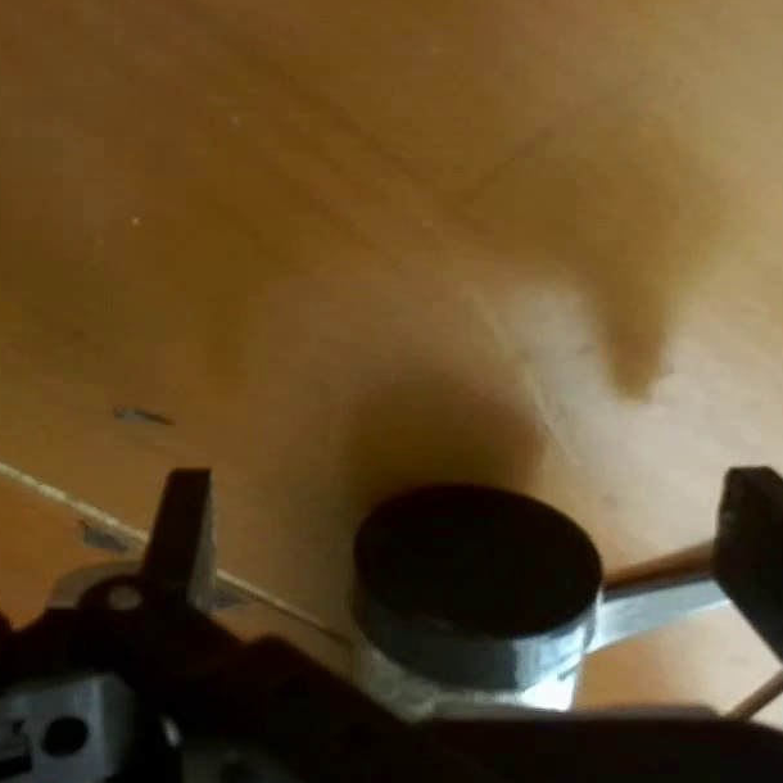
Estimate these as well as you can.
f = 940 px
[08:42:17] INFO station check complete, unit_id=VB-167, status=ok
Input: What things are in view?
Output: Gripper jaws, a round dark-topped object, a silvery strip, a wood-like surface
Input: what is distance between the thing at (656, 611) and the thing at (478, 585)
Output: Estimated: 0.057 m.
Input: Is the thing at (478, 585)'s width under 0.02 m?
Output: nope
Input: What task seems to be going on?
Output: A gripper seems to be positioned to grasp or place something on a wooden surface.
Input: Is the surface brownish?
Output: Yes, the surface is a brownish, wood-like colour.
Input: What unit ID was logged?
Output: The logged unit ID is VB-167.
